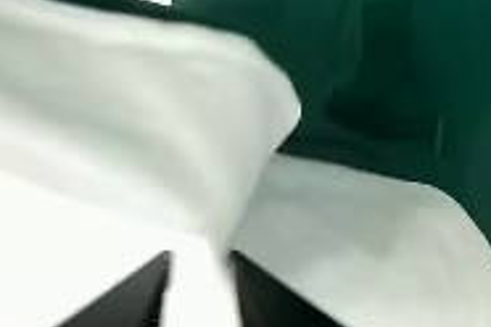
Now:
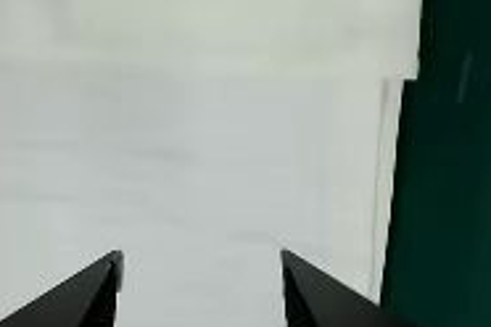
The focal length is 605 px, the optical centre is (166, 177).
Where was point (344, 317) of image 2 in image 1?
on the gripper
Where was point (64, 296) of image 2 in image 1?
on the gripper
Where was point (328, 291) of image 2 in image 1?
on the gripper
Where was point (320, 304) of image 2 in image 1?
on the gripper
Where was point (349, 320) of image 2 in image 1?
on the gripper
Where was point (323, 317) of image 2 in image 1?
on the gripper
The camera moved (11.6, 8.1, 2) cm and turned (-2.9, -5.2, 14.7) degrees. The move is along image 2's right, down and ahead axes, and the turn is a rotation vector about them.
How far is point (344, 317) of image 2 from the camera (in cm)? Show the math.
Same point in image 1: it moves with the camera, so can't triangulate
Depth by eye: about 12.2 cm
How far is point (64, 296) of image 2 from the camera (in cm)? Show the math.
Same point in image 1: it moves with the camera, so can't triangulate
Depth by eye: about 13.5 cm
